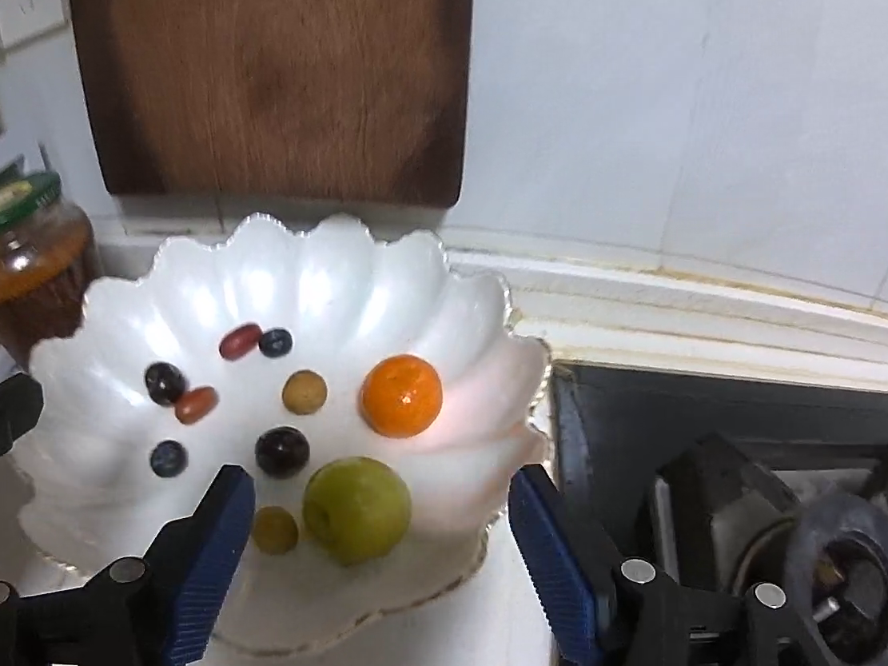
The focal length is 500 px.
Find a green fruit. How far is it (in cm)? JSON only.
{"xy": [356, 511], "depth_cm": 19.7}
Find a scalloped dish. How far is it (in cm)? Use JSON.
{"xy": [119, 309], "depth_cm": 29.3}
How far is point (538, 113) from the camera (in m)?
0.274
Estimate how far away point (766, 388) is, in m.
0.287
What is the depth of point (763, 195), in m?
0.264
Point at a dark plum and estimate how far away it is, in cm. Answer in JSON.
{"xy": [283, 451], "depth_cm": 24.7}
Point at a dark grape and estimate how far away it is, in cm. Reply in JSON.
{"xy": [165, 383], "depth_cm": 28.1}
